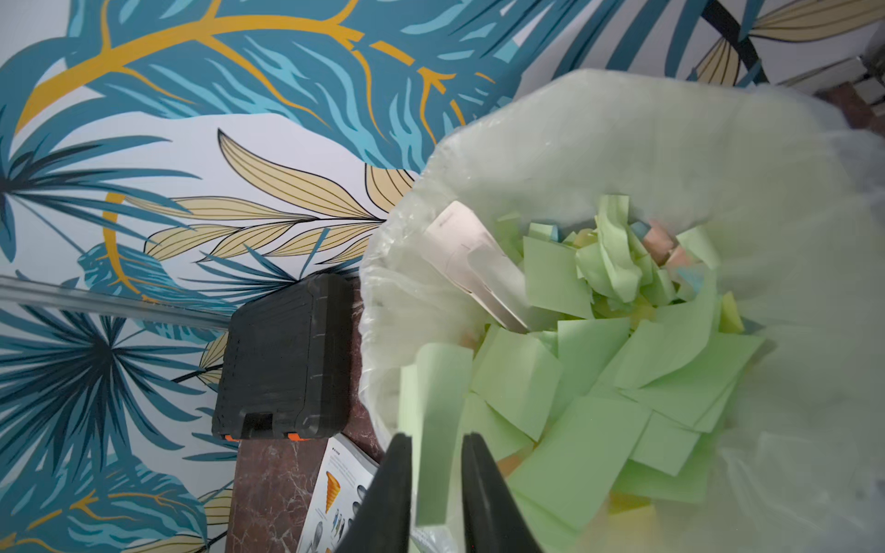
Question: In image terms, is the pale green sticky note seen at (557, 292) left of the end effector?
Answer: No.

Question: Forward distance along the gripper's axis, fingertips to the pale green sticky note seen at (557, 292)? No need to be exact.
Answer: Approximately 5 inches.

